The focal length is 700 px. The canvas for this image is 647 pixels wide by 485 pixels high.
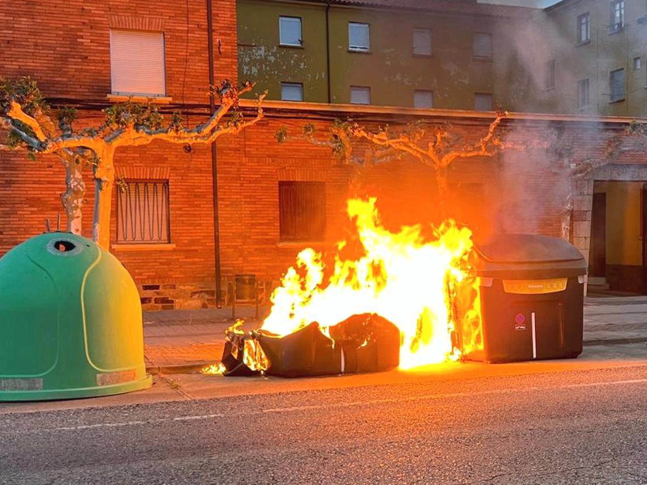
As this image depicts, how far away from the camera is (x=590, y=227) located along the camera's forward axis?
17005 mm

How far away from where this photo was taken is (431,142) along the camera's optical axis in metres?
13.2

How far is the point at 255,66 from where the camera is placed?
27107 millimetres

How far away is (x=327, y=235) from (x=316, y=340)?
7.38 m

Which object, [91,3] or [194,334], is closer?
[194,334]

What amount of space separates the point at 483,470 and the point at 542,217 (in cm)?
1295

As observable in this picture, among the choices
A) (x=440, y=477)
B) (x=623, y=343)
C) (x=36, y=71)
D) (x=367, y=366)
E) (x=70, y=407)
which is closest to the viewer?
(x=440, y=477)

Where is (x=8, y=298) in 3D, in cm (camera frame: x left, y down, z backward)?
(271, 48, -598)

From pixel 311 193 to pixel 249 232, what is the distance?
156cm

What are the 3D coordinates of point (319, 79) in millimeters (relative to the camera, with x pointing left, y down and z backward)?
(149, -6494, -27797)

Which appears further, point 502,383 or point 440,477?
point 502,383

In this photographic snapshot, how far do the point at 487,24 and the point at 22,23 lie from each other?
818 inches

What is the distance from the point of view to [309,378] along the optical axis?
23.1ft

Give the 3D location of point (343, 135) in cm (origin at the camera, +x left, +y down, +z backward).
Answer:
(-37, -201, -1307)

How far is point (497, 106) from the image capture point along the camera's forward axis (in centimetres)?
1357

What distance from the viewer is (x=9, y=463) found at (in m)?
4.12

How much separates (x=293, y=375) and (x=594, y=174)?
11409 millimetres

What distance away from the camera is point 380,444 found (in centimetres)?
438

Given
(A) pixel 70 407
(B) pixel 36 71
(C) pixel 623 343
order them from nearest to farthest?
(A) pixel 70 407, (C) pixel 623 343, (B) pixel 36 71

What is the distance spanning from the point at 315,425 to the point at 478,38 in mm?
27735

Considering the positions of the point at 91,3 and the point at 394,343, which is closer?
the point at 394,343

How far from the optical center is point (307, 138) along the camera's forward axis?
13156 mm

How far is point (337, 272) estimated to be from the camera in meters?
8.31
